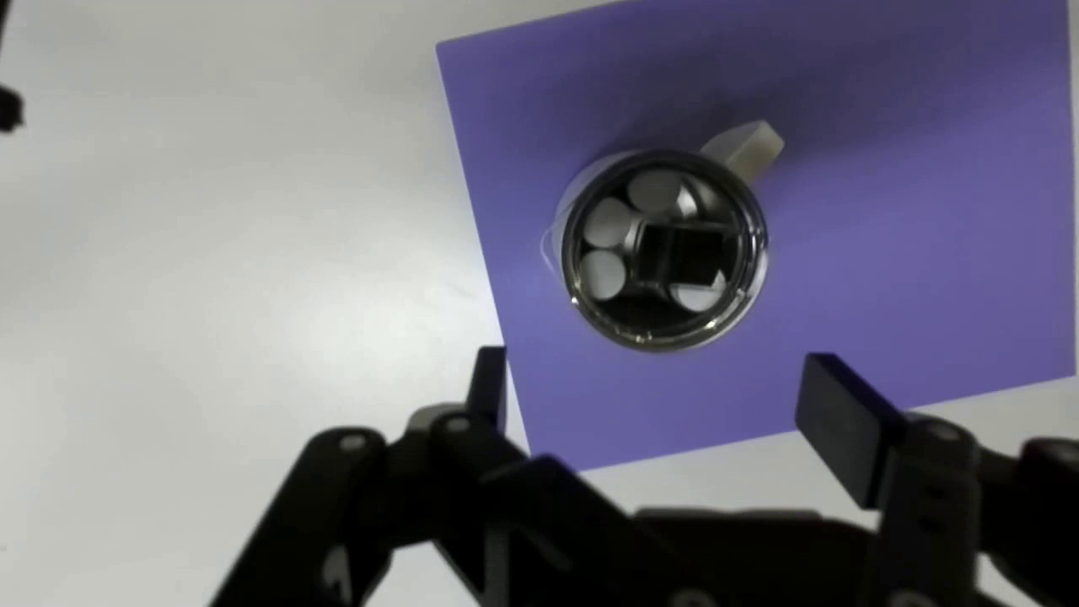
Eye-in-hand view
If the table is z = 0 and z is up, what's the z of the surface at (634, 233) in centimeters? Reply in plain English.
Its height is 9.0 centimeters.
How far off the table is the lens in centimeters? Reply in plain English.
The camera is at 35.0 centimeters.
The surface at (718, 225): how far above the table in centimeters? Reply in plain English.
It's 9.6 centimeters up.
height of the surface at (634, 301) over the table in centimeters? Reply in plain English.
Its height is 9.2 centimeters.
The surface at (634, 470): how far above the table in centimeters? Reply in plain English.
It's 0.0 centimeters up.
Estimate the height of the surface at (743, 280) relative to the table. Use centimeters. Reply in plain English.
It's 10.1 centimeters up.
